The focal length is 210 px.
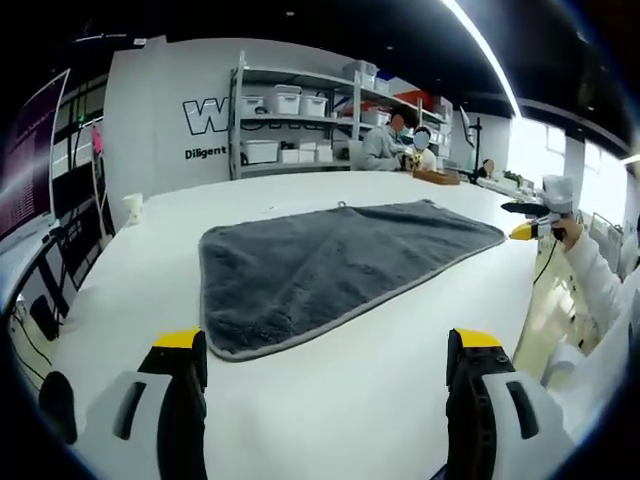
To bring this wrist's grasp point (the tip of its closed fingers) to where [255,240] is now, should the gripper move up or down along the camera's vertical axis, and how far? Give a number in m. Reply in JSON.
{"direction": "up", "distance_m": 0.049}

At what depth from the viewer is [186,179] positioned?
2118mm

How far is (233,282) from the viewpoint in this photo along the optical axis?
0.250 m

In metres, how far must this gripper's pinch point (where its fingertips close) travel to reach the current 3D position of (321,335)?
0.083

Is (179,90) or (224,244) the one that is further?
(179,90)

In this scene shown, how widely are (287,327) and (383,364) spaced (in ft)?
0.320

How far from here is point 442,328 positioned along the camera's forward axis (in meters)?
0.195

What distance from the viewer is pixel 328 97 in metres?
2.708

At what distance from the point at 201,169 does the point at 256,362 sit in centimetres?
268.1

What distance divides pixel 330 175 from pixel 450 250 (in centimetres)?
90.9

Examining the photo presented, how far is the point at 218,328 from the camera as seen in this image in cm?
17.8

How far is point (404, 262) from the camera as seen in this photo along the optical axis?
316 mm

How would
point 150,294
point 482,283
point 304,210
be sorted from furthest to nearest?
point 304,210 → point 482,283 → point 150,294

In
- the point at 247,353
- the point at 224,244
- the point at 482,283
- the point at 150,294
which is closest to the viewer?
the point at 247,353

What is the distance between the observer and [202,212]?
20.98 inches

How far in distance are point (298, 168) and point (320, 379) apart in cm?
290.1

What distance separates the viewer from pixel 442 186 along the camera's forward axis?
1159 mm

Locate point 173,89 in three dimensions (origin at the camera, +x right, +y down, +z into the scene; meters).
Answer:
(-1.780, -1.778, 1.526)

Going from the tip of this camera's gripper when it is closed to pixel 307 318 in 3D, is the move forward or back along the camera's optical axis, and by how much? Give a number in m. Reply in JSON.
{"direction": "forward", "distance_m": 0.082}

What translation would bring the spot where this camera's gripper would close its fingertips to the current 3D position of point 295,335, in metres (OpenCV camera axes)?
(-0.025, 0.041, 0.062)

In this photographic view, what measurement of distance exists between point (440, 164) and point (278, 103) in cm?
368.9

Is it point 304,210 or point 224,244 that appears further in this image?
point 304,210

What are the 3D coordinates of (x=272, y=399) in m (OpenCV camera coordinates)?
(-0.040, 0.125, 0.128)

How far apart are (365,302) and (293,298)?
0.272 feet

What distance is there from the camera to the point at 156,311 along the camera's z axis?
0.192 metres

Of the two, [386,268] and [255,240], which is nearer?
[386,268]

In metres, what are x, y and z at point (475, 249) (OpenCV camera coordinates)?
(0.320, 0.020, 0.364)
